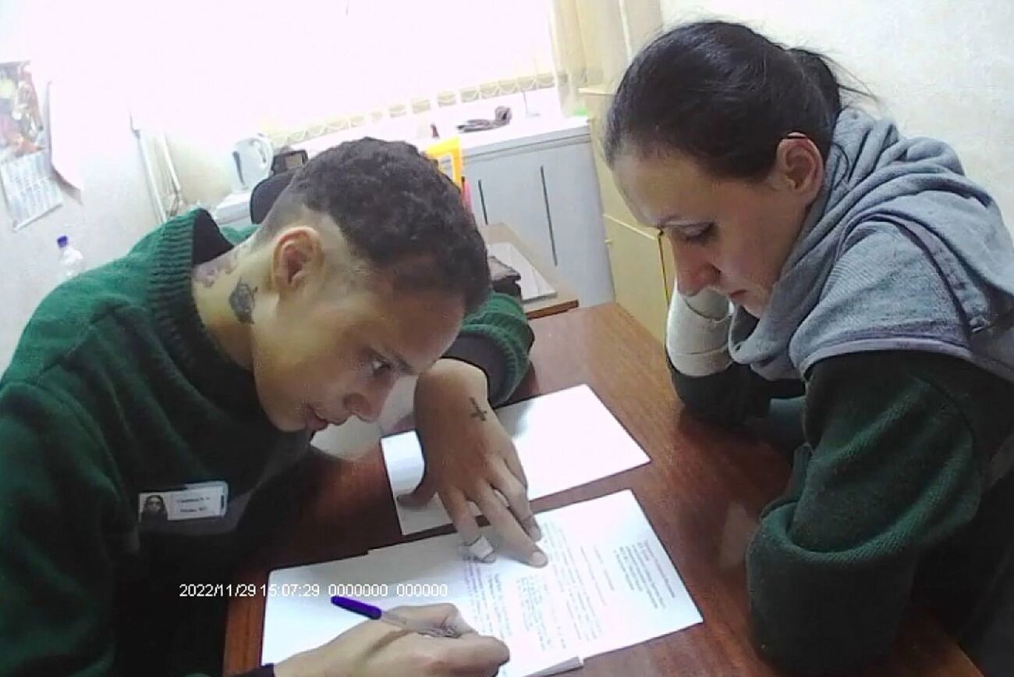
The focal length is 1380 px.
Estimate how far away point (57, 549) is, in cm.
126.5
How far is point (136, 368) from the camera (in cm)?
137.9
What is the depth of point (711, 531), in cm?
133.9
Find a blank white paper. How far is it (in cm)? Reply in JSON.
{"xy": [540, 446], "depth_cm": 155.5}
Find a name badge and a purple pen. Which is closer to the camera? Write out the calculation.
Name badge: at (183, 503), depth ≈ 140.3 cm
Purple pen: at (391, 617), depth ≈ 125.7 cm
Depths: 125.7 < 140.3
Answer: purple pen
